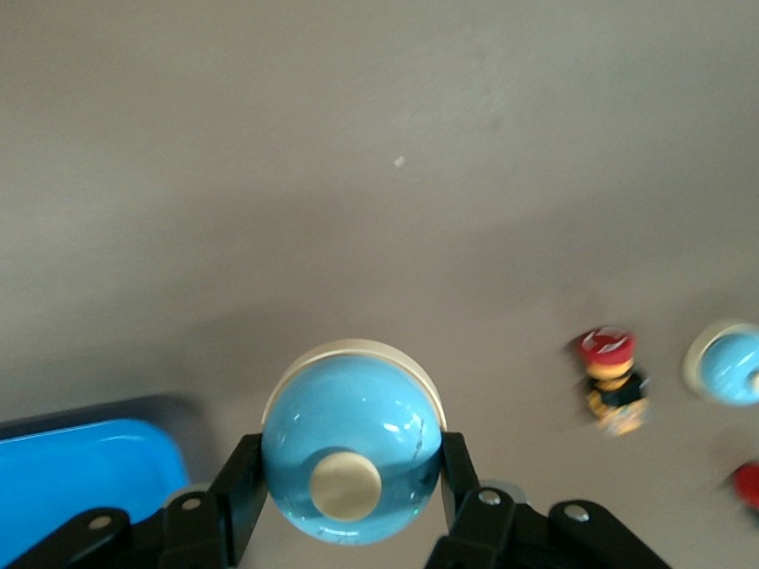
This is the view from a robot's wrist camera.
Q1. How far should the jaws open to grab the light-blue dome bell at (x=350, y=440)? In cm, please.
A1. Around 5.5 centimetres, I'd say.

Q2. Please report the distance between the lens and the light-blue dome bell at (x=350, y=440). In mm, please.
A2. Roughly 131 millimetres from the viewpoint.

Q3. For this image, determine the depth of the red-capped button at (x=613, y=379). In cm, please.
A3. The depth is 34.5 centimetres.

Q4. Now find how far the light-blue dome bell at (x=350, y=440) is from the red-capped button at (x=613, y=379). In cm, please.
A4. It's about 28.4 centimetres.

